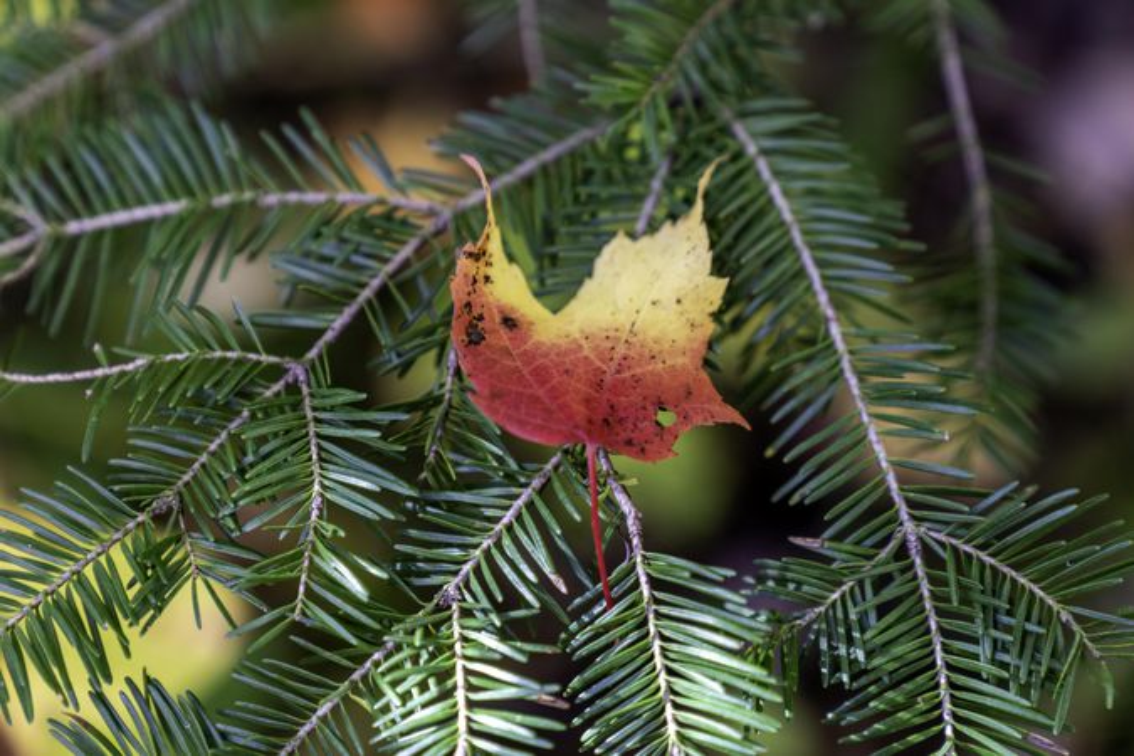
Relative to the camera, the evergreen branch located at (866, 414) sits at a depth of 27 cm.
The distance from the camera to the red leaf portion comes out to 26 cm.
Subtracting the depth of the point at (642, 583) from that of the point at (805, 160) gives 6 cm.
The point at (782, 152) sits 32 cm from the camera.
